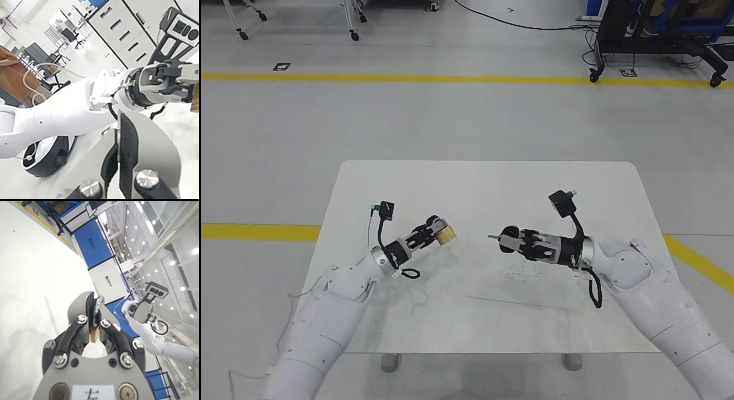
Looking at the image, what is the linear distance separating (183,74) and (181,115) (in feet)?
0.739

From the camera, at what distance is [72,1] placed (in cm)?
616.1

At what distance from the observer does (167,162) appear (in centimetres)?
8.9

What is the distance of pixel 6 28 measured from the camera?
6.467 metres

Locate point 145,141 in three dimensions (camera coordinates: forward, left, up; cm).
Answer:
(9.5, -2.2, -1.8)

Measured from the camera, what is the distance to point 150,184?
0.248ft

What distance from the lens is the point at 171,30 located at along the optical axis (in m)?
0.340

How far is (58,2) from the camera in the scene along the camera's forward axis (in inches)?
243.54

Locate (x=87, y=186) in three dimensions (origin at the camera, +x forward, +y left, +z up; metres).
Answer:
(0.080, 0.004, -0.032)

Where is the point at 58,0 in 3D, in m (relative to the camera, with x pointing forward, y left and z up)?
(6.169, 1.022, 2.626)

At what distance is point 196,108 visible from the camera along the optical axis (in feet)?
0.837

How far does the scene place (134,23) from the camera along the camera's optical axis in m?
1.912

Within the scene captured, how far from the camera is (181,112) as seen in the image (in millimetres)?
472
